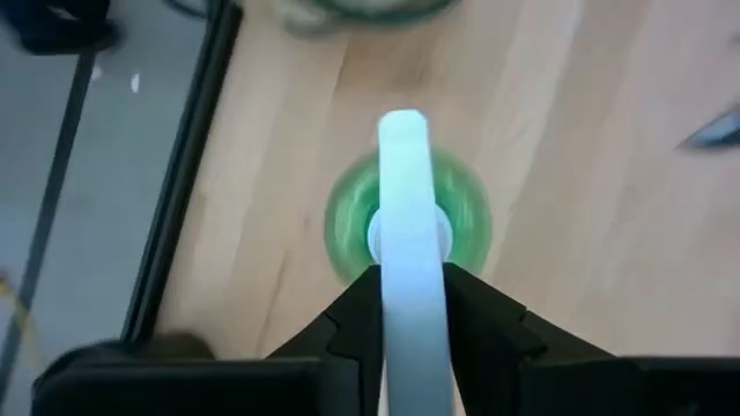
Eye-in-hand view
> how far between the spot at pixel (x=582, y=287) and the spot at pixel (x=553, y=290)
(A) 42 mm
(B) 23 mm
B
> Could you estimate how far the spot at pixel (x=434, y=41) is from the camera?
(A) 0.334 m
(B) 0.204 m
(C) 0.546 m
A
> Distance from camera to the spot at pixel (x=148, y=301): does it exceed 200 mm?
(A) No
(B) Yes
B
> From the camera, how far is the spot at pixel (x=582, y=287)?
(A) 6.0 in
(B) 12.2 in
B
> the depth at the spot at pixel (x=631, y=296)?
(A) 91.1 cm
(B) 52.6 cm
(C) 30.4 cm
C
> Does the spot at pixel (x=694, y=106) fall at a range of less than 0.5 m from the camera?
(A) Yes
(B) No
A
